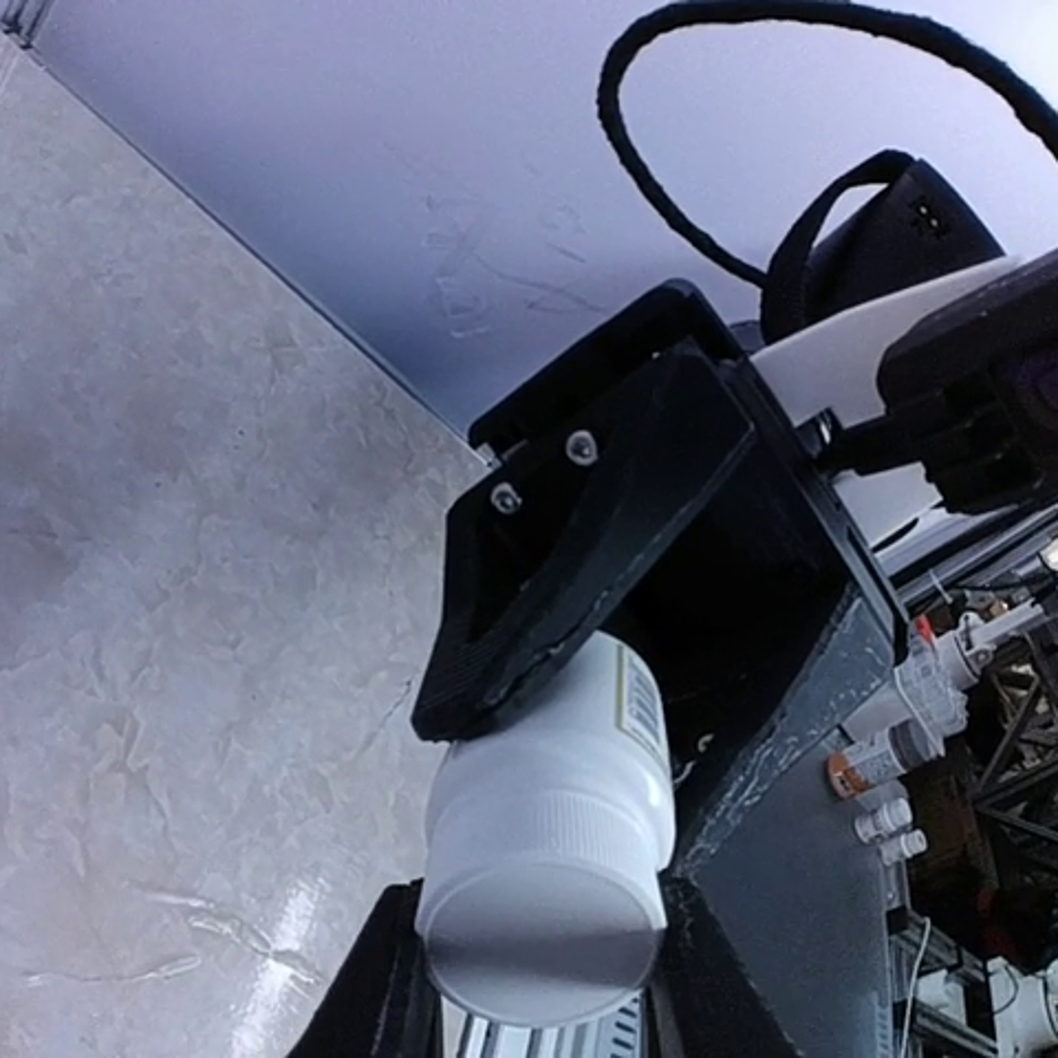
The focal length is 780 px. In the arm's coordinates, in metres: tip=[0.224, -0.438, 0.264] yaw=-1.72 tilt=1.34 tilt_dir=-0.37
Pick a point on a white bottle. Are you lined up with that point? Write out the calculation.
White bottle: pixel (552, 814)
Going straight down, the gripper lands at: (89, 1021)
Error right in the picture ≈ -0.014 m, ignoring height (the point only appears right of the landing spot because of the viewpoint)
Error up in the picture ≈ 0.005 m
Picture right, in the arm's axes = (cos(yaw), sin(yaw)) = (cos(-1.72), sin(-1.72)) = (-0.149, -0.989)
Picture up, in the arm's axes = (-sin(yaw), cos(yaw)) = (0.989, -0.149)
Move = error right · picture right + error up · picture up = -0.014 · (-0.149, -0.989) + 0.005 · (0.989, -0.149) = (0.007, 0.013) m
Target = tip + move = (0.224, -0.438) + (0.007, 0.013) = (0.231, -0.425) m
Distance to move = √(0.007² + 0.013²) = 0.015 m
Lined up (within 0.02 m)? 0.015 < 0.02, so yes
